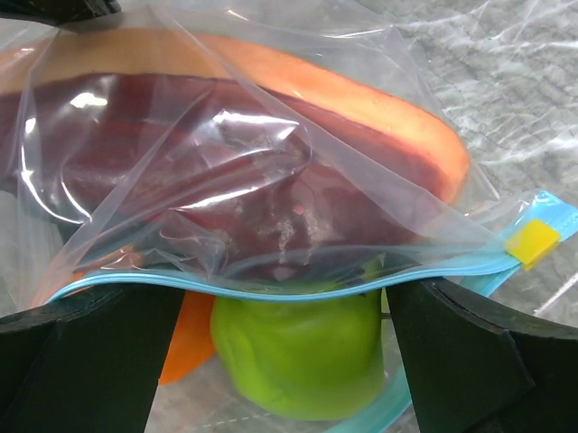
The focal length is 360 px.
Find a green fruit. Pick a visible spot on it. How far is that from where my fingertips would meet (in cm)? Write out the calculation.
Where the fingertips would meet: pixel (283, 258), depth ≈ 14.9 cm
Green fruit: pixel (305, 361), depth ≈ 12.2 cm
Forward = object depth - fingertip depth = 12.2 - 14.9 = -2.7 cm
Right of the fingertips ≈ 0.9 cm
Down from the fingertips ≈ 3.2 cm
Total distance = √(forward² + right² + down²) = √((-2.7)² + 0.9² + 3.2²) = 4.3 cm
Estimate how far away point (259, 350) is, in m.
0.125
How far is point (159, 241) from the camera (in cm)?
12.1
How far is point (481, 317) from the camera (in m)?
0.078
